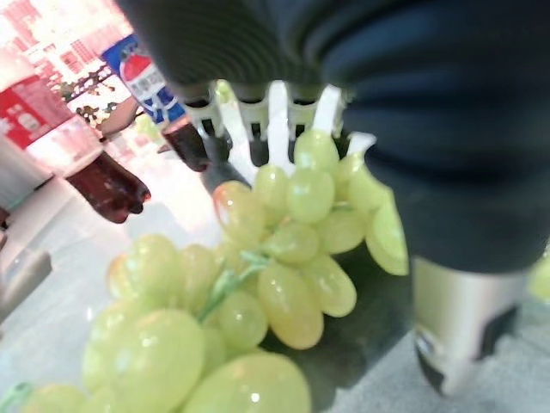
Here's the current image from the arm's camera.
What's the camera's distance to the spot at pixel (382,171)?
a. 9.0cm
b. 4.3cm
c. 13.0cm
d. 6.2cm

d

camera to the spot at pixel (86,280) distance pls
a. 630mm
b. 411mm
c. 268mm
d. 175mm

c

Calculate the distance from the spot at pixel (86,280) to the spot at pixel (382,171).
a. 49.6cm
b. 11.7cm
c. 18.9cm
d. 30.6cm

d

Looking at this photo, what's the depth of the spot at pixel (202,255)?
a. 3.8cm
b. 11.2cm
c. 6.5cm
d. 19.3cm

b

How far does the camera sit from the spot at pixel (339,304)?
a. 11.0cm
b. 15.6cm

a

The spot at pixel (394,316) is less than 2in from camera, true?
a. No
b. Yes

a

